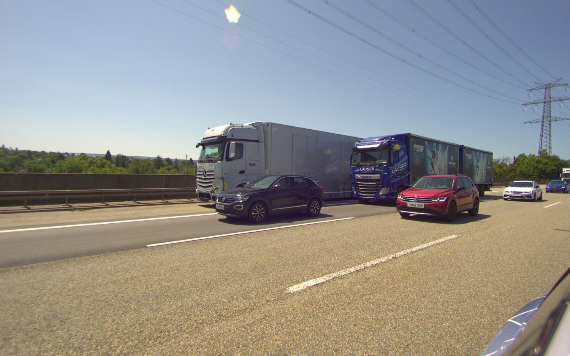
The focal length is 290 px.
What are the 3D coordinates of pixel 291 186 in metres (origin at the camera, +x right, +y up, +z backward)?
(0.34, -0.39, -10.32)

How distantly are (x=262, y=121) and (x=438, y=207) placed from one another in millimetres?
8373

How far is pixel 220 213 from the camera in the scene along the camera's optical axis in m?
9.45

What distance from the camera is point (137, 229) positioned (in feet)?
26.0

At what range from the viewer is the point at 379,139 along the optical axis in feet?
52.6

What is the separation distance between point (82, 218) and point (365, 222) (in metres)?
9.41

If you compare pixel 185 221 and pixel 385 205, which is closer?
pixel 185 221

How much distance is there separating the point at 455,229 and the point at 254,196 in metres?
5.98

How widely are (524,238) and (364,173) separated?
920 centimetres

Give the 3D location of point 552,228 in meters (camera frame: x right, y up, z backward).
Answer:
(8.15, -1.55, -8.87)

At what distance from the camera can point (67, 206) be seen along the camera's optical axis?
39.8 ft

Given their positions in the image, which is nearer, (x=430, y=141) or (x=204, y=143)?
(x=204, y=143)

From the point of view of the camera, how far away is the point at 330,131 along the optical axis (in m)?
17.6

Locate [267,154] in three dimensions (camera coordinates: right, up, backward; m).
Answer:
(-0.70, 0.97, -14.49)

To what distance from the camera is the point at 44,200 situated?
12.7m

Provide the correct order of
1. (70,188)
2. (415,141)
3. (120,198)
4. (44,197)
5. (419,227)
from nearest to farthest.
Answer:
(419,227) < (44,197) < (70,188) < (120,198) < (415,141)

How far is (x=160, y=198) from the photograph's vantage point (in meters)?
15.6

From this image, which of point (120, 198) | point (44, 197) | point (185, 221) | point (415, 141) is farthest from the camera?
point (415, 141)

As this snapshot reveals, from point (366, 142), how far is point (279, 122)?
513 cm

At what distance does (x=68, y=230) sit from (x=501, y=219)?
45.3ft

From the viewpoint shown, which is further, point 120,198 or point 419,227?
point 120,198

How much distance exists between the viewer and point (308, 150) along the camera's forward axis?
16432mm

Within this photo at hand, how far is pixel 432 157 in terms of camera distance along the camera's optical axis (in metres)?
18.5
